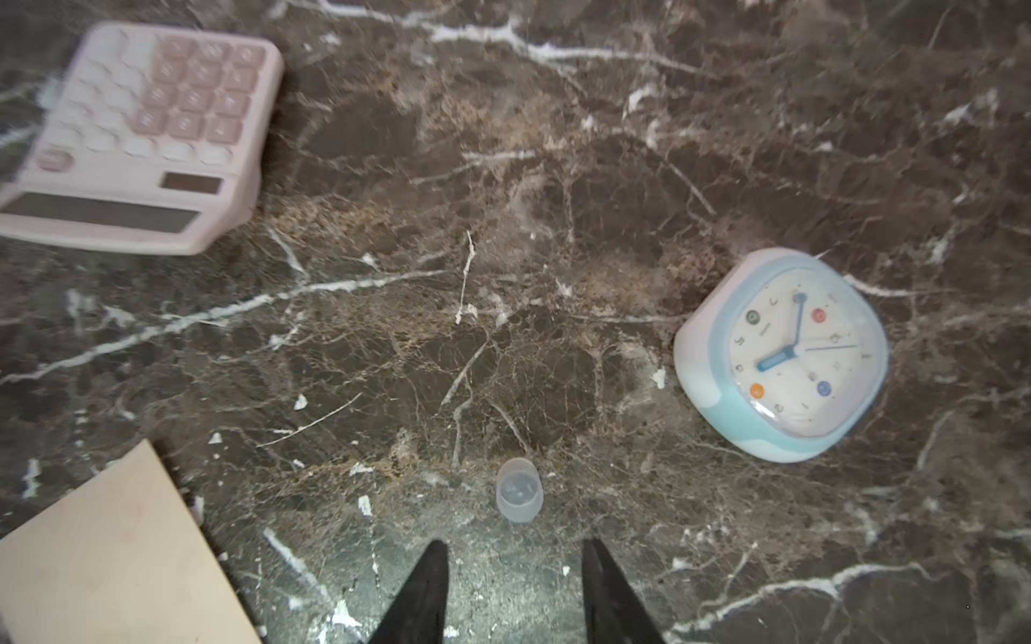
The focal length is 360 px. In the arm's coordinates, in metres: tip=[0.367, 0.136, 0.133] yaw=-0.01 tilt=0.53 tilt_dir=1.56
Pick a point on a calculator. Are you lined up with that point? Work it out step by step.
Calculator: pixel (140, 140)
Spot straight below the gripper: (508, 427)
Gap right in the image ≈ -0.209 m
Gap up in the image ≈ 0.156 m
Image right, in the arm's axes = (cos(yaw), sin(yaw)) = (cos(-0.01), sin(-0.01)) = (1.000, -0.010)
Image up, in the arm's axes = (-sin(yaw), cos(yaw)) = (0.010, 1.000)
Move = gap right × image right + gap up × image up = -0.209 × (1.000, -0.010) + 0.156 × (0.010, 1.000) = (-0.207, 0.158) m
New position = tip + move = (0.367, 0.136) + (-0.207, 0.158) = (0.160, 0.294) m
Length of the move = √((-0.207)² + 0.158²) = 0.260 m
Lined up (within 0.02 m)? 0.260 ≥ 0.02, so no
